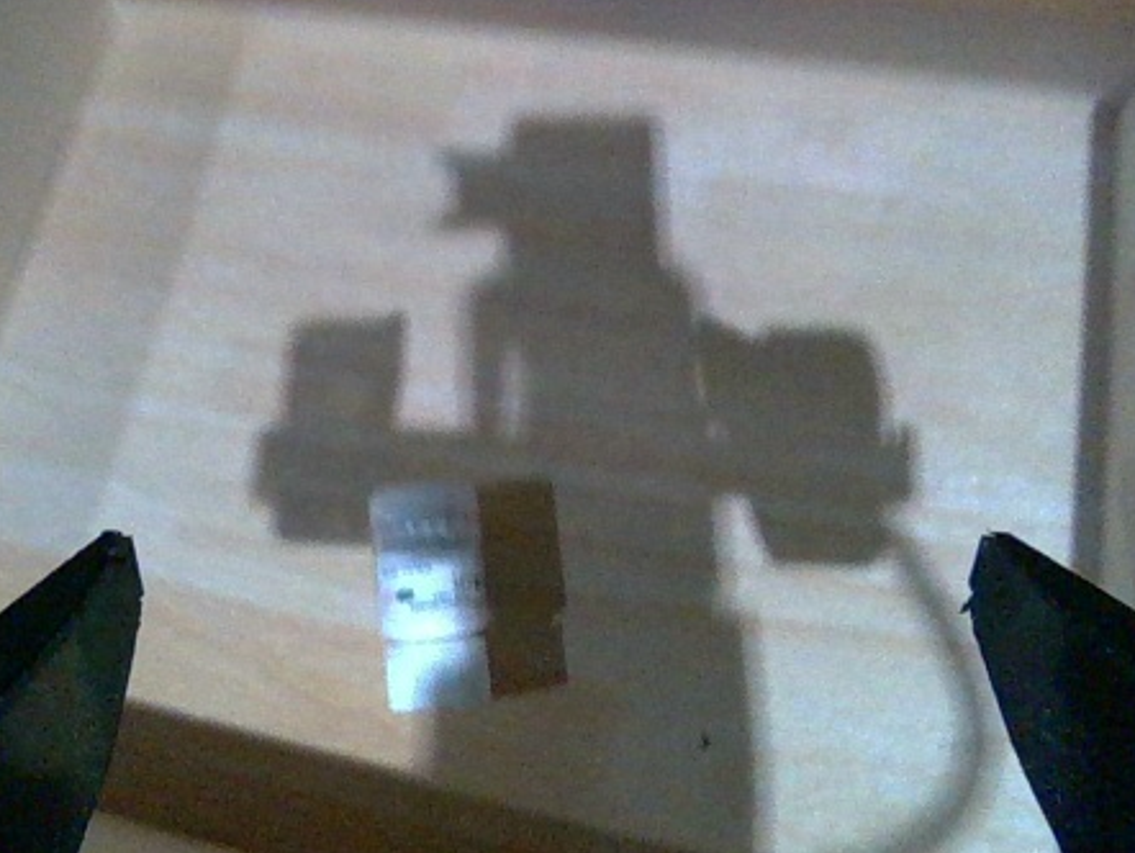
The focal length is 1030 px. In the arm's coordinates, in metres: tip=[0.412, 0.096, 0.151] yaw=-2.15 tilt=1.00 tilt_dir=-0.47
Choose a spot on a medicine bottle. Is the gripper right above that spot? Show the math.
Medicine bottle: at (432, 592)
Going straight down, the gripper lands at: (606, 751)
Gap right in the picture: about -0.045 m
Gap up in the picture: about 0.039 m
Picture right, in the arm's axes = (cos(yaw), sin(yaw)) = (cos(-2.15), sin(-2.15)) = (-0.547, -0.837)
Picture up, in the arm's axes = (-sin(yaw), cos(yaw)) = (0.837, -0.547)
Move = gap right * picture right + gap up * picture up = -0.045 * (-0.547, -0.837) + 0.039 * (0.837, -0.547) = (0.057, 0.016) m
Goal = tip + move = (0.412, 0.096) + (0.057, 0.016) = (0.469, 0.112) m
Length of the move = sqrt(0.057^2 + 0.016^2) = 0.059 m
Lined up (within 0.02 m)? 0.059 >= 0.02, so no
